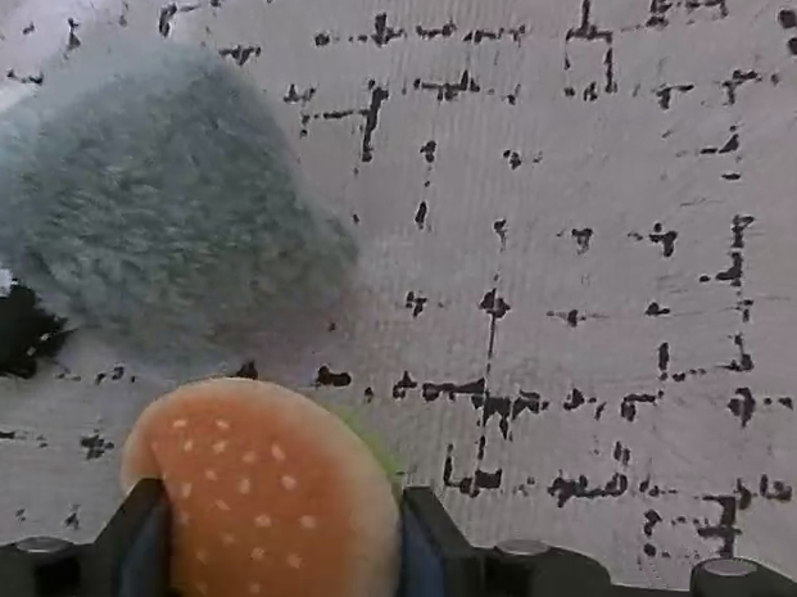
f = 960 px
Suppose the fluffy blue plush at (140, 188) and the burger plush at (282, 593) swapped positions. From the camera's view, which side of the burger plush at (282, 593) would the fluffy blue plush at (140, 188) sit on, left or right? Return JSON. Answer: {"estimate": "right"}
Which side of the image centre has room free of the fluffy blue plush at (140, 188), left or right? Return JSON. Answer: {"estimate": "right"}
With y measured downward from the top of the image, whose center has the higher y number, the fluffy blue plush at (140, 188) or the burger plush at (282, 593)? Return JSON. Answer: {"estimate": "the burger plush"}
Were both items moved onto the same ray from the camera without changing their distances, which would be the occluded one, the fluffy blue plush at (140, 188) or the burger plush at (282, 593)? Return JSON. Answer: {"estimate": "the fluffy blue plush"}
